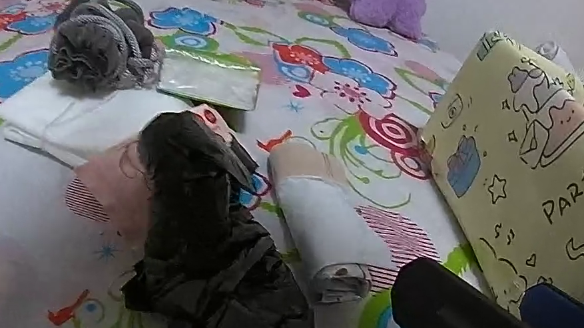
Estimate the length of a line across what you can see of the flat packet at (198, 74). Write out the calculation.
Real span ≈ 5.1 cm
Edges: (162, 67), (259, 86)
Span in the image = √((259 − 162)² + (86 − 67)²) = 99 px
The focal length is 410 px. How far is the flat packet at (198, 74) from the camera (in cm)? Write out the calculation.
Depth = focal length × real span ÷ span in the image = 410 × 5.1 ÷ 99 = 21.1 cm
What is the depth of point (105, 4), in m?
0.190
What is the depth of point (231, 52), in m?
0.321
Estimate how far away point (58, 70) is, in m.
0.181
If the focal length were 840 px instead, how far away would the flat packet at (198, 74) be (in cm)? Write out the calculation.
Depth = focal length × real span ÷ span in the image = 840 × 5.1 ÷ 99 = 43.3 cm
